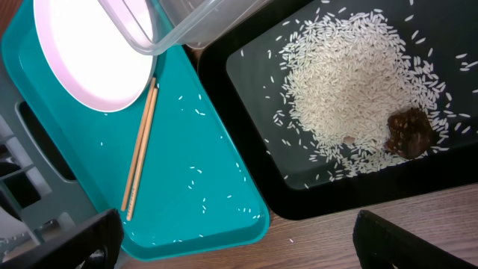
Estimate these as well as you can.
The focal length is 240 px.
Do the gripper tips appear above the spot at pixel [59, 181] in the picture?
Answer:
no
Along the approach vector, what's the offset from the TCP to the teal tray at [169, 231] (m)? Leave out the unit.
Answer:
0.206
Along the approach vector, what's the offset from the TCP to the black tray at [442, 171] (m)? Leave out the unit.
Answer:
0.103
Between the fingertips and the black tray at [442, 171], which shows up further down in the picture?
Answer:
the fingertips
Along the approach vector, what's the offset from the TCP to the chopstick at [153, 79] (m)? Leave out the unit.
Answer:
0.217
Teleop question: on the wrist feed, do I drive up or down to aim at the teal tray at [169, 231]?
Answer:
down
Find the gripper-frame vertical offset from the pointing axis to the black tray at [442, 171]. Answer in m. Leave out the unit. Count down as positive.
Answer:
+0.044
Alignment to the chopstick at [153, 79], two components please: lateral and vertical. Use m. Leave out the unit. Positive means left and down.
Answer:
[+0.101, -0.010]
